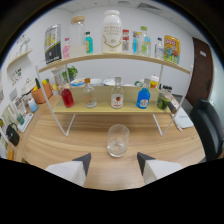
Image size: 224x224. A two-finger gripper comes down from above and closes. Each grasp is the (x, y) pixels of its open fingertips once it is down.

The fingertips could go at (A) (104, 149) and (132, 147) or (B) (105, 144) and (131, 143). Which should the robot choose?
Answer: B

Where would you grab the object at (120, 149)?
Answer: [[105, 136], [132, 138]]

